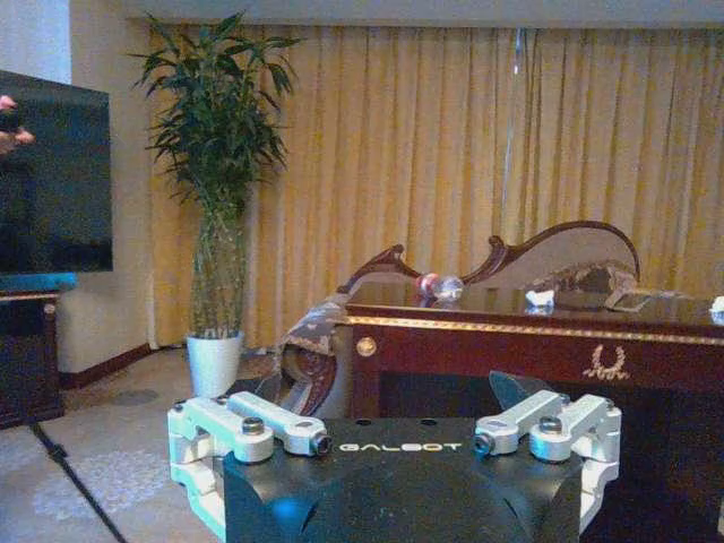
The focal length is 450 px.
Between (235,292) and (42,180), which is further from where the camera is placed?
(235,292)

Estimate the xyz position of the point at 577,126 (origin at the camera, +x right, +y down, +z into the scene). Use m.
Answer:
(1.416, -1.007, 2.939)

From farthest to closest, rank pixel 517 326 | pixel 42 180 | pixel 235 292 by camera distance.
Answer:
1. pixel 235 292
2. pixel 42 180
3. pixel 517 326

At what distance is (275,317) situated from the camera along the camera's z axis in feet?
10.464

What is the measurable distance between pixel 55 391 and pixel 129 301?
95.1 cm

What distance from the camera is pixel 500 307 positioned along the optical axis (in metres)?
1.055

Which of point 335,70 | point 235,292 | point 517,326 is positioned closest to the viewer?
point 517,326

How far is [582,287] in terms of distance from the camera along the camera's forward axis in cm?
224.1

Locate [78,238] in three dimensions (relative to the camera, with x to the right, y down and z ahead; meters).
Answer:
(-1.459, -0.201, 2.251)

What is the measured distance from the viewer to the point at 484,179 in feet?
9.786

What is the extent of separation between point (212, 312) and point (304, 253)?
80.7 centimetres

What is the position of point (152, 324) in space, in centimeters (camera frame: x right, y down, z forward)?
(-154.9, 34.0, 323.0)

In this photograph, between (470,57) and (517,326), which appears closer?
(517,326)

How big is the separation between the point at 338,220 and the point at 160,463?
6.105 ft

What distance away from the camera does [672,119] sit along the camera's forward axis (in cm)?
289.0

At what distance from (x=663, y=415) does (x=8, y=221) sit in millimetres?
2721

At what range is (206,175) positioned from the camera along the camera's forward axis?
7.870ft

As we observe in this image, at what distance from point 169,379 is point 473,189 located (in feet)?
7.549

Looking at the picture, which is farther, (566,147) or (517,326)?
(566,147)

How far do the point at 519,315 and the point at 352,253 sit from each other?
2.195 meters

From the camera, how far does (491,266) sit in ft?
8.353

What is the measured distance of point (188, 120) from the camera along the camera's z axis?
2305 millimetres

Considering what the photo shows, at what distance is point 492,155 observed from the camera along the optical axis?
2.968 m
